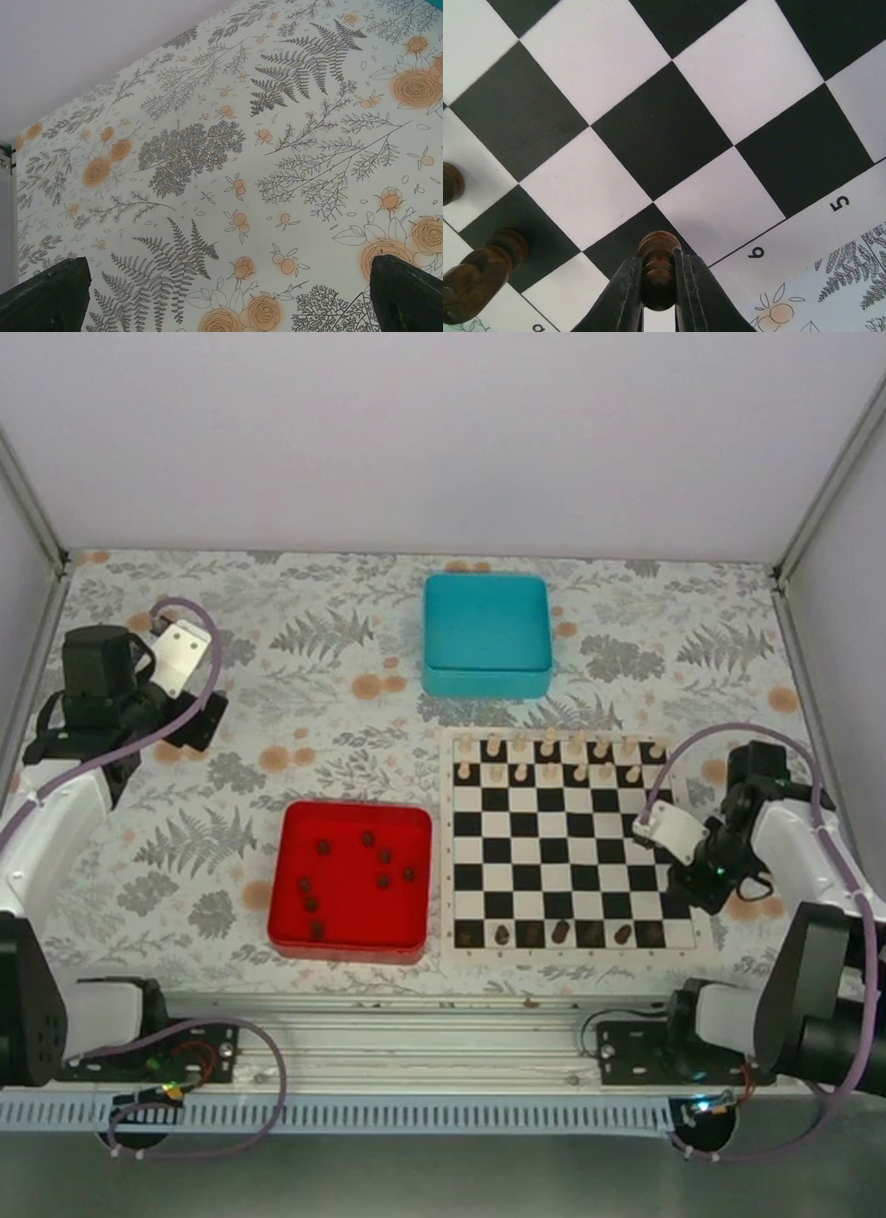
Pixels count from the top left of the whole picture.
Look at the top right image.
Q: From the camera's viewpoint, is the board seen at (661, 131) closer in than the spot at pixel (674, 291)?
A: No.
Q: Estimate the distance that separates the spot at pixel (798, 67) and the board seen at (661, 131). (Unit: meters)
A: Approx. 0.051 m.
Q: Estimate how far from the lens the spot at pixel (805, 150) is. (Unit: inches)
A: Approx. 4.3 in.
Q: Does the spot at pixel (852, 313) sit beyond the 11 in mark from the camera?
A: No.
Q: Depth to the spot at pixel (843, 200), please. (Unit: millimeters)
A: Approx. 114 mm.
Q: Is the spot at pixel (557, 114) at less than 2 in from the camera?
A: No.
